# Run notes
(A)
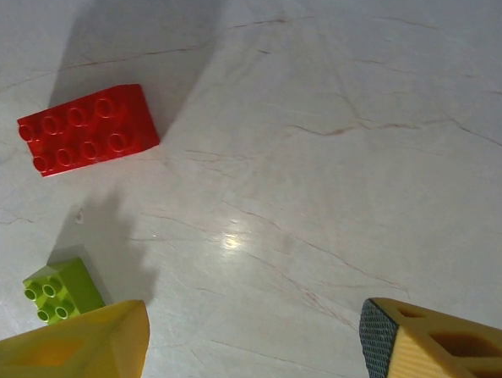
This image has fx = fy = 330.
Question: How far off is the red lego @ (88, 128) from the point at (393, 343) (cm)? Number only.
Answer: 15.2

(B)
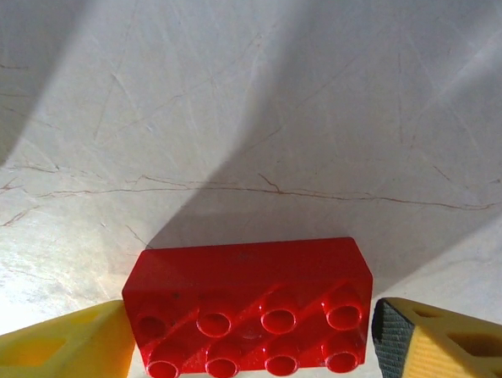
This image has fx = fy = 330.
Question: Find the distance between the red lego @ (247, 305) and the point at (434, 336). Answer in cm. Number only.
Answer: 4.2

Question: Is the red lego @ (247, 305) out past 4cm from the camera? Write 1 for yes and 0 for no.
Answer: 1

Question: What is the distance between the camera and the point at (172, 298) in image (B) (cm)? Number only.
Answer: 8.3

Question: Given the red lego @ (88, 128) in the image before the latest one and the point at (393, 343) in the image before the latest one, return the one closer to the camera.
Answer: point at (393, 343) in the image before the latest one

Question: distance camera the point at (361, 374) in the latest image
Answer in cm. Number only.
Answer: 12.3

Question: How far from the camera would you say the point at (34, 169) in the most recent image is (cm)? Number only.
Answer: 9.0

